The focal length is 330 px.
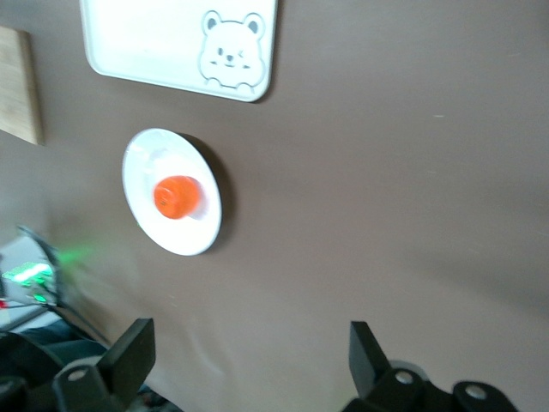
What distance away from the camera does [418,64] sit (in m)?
0.361

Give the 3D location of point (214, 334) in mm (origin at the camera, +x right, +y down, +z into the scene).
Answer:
(-129, 261, 682)

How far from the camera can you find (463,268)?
402mm

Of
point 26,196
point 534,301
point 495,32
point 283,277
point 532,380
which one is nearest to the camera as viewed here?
point 495,32

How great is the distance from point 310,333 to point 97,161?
0.555 m

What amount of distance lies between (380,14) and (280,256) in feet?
1.168

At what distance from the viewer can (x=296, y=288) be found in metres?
0.539

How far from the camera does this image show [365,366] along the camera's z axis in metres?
0.119

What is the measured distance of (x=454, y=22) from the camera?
0.334 meters

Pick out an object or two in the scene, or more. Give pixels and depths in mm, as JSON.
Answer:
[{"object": "orange", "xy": [176, 196], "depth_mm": 535}, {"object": "plate", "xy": [144, 163], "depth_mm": 599}]

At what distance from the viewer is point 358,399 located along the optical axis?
8.9 cm

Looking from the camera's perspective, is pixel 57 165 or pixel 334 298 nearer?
pixel 334 298

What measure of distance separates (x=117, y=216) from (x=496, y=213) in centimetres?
69.3

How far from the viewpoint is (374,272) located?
0.462m

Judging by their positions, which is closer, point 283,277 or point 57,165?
point 283,277

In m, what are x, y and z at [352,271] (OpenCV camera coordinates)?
(0.110, 0.093, 0.479)

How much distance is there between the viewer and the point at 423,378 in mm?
103

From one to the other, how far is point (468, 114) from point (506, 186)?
8.8cm
